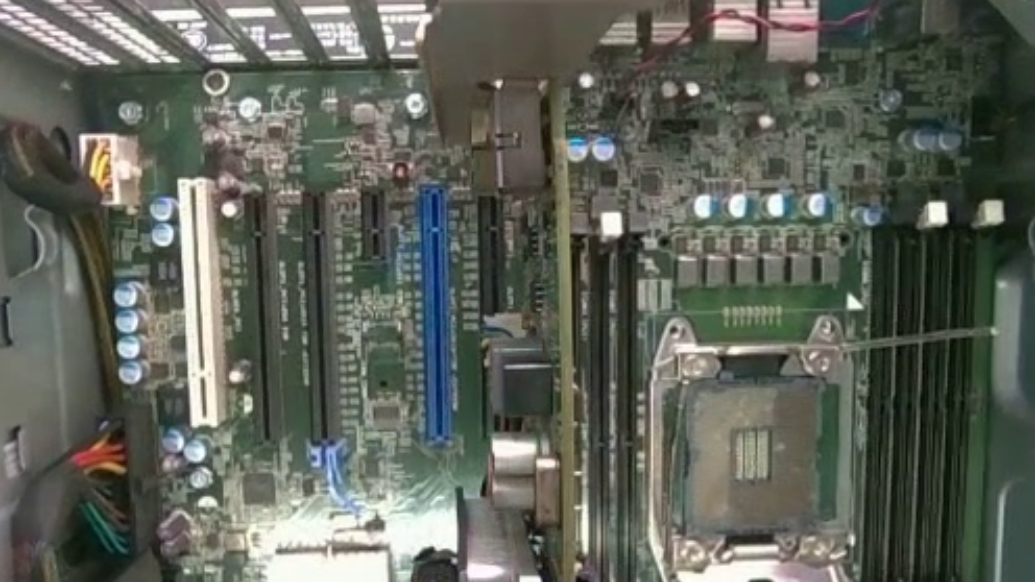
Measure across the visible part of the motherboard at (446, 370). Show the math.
Physical size: about 31.4 cm
Endpoints: (122, 366), (982, 377)
Size in pixels = sqrt((982 - 122)^2 + (377 - 366)^2) = 860 px
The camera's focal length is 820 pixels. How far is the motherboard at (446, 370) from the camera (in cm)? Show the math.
Distance from the camera = focal length * physical size / size in pixels = 820 * 31.4 / 860 = 29.9 cm
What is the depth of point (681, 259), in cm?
29.2
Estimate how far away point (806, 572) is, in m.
0.302
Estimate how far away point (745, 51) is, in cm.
27.6
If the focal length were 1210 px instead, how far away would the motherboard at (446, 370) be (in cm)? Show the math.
Distance from the camera = focal length * physical size / size in pixels = 1210 * 31.4 / 860 = 44.2 cm
